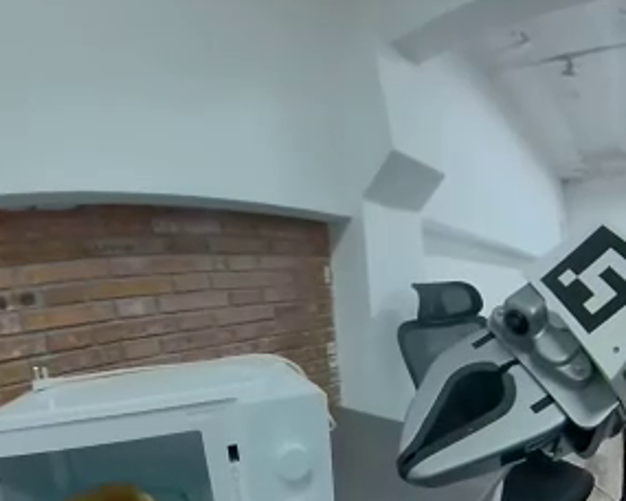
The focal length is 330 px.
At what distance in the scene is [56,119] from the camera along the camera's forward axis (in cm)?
70.8

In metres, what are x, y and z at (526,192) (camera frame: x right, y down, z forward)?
(2.272, -0.744, 3.391)

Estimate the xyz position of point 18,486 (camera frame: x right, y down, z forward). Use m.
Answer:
(-0.424, 0.293, 0.288)

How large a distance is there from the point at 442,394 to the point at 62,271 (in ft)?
3.020

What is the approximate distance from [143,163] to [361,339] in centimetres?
94.9

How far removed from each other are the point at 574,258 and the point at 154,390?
0.460 meters

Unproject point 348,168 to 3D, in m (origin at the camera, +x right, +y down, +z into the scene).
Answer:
(0.134, -0.321, 1.328)

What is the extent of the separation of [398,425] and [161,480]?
0.610 metres

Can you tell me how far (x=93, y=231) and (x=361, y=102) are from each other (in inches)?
40.14

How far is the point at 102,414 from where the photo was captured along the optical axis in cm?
29.2

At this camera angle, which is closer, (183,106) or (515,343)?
(515,343)

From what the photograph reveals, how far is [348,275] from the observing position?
1.324 meters

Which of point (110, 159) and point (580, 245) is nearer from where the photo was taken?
point (580, 245)

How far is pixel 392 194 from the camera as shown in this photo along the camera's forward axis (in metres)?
1.371

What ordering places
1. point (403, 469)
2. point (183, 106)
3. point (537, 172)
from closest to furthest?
point (403, 469), point (183, 106), point (537, 172)

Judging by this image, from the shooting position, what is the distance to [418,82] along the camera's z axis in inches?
56.35

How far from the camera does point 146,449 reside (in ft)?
1.590

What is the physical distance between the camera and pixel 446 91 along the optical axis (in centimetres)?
236.7

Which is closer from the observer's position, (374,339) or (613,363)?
(613,363)

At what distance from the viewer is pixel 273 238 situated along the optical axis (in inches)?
48.52

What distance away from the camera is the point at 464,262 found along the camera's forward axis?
227.0 centimetres

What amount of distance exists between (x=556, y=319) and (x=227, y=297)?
992 millimetres

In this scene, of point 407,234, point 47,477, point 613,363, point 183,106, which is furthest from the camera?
point 407,234
